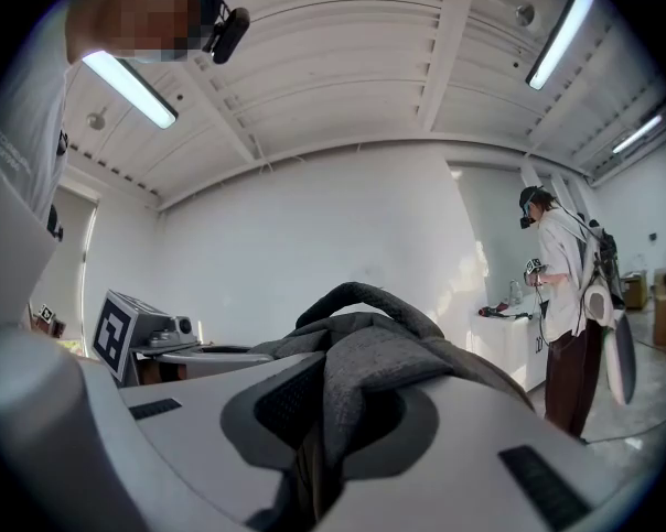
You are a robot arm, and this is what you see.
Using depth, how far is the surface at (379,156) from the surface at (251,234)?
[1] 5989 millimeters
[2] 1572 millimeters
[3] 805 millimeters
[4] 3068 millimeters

2

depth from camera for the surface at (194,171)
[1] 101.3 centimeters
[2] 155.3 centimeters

2

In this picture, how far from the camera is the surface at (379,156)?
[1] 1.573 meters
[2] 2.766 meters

1

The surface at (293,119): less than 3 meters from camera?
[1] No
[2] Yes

2

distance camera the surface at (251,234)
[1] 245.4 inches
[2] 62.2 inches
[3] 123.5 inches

2

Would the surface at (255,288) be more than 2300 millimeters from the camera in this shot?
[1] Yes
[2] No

2

